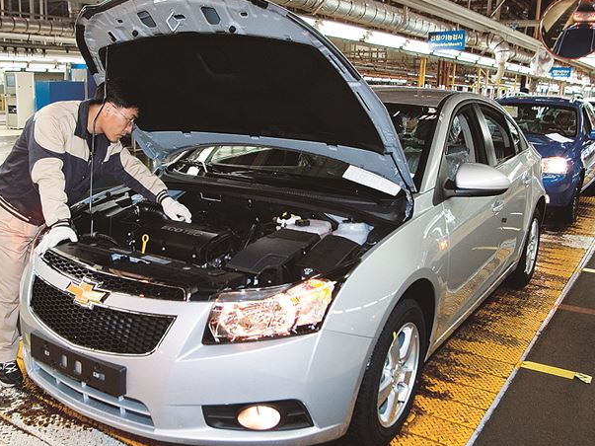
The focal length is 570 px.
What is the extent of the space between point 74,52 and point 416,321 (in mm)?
20123

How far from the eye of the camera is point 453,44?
1194 centimetres

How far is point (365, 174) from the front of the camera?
2.75 m

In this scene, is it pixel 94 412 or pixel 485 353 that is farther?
pixel 485 353

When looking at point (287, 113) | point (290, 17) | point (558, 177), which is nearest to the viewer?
point (290, 17)

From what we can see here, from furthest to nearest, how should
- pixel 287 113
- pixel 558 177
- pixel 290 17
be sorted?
pixel 558 177 > pixel 287 113 > pixel 290 17

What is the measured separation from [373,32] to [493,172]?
8.06 metres

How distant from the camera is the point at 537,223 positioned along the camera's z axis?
476 centimetres

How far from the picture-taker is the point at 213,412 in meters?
1.98

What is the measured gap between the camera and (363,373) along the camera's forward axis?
2134 millimetres

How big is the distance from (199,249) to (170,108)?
1.02m

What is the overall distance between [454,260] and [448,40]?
10277 millimetres

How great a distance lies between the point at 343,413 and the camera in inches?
82.5

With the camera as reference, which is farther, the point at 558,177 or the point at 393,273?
the point at 558,177

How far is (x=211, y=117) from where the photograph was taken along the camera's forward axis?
3109 mm

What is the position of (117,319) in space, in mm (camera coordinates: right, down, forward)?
(-654, 350, 2071)

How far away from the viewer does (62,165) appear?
254 centimetres

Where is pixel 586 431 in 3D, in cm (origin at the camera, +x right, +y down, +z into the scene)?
(137, 99, 271)

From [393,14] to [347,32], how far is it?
143 cm

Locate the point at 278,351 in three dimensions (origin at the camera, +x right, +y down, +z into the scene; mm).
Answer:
(-64, 438, 1939)

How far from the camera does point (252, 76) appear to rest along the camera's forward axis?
8.50 ft

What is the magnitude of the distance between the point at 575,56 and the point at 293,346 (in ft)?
33.9

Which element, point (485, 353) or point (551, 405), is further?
point (485, 353)
